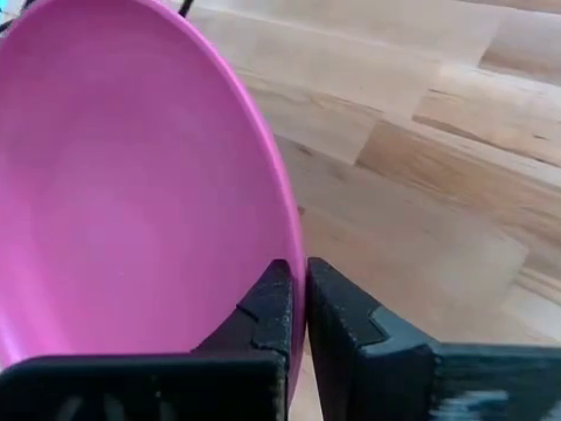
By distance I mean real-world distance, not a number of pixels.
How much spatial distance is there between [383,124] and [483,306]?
135 mm

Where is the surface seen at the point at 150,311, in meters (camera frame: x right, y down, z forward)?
(-0.054, 0.042, 0.153)

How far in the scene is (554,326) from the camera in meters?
0.209

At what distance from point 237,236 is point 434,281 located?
6.37 inches

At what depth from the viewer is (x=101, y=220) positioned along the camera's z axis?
0.165 metres

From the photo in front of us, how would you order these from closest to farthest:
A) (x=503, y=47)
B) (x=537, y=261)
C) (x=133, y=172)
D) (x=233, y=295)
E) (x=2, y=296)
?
(x=233, y=295)
(x=133, y=172)
(x=2, y=296)
(x=537, y=261)
(x=503, y=47)

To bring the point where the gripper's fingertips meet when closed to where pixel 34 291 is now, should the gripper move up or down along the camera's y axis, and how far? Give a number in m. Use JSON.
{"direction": "down", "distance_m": 0.021}

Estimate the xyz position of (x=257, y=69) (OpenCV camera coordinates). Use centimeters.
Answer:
(-2.1, -12.4, 33.4)

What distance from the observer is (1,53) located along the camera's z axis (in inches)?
5.85

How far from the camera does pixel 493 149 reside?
0.240 meters

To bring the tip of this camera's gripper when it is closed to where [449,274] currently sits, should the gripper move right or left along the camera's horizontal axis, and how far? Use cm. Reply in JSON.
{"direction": "right", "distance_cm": 9.8}

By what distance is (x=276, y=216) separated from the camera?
11.0 cm

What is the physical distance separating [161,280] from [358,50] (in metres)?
0.235

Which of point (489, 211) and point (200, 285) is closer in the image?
point (200, 285)

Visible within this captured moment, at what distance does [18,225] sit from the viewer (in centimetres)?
18.0

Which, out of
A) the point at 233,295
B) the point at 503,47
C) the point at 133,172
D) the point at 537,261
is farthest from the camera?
the point at 503,47

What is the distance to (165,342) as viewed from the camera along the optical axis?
0.482 ft

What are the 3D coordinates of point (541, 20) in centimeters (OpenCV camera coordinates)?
(16.3, -11.9, 24.3)

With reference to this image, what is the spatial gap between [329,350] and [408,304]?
0.183m

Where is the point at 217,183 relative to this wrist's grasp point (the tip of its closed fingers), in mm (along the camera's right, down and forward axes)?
(-26, -28, 17)

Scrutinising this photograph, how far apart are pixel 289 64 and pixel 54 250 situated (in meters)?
0.233

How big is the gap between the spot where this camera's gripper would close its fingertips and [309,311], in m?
0.019

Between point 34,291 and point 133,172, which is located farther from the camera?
point 34,291

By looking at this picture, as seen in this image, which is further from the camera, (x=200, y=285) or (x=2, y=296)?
(x=2, y=296)

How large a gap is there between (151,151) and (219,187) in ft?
0.122

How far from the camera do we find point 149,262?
155mm

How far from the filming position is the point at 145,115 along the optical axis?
0.141m
